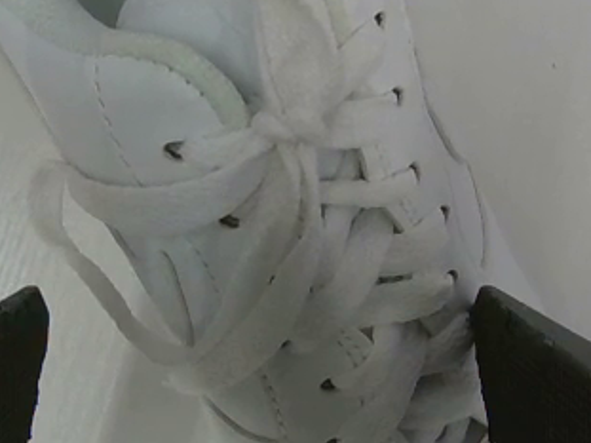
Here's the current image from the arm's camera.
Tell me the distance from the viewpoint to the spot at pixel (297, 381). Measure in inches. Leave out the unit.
5.2
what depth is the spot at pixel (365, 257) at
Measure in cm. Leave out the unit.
12.5
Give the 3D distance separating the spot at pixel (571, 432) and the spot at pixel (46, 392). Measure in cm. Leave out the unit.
14.5
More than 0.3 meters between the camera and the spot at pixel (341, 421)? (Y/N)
N
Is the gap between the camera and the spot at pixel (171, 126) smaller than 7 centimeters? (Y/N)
N
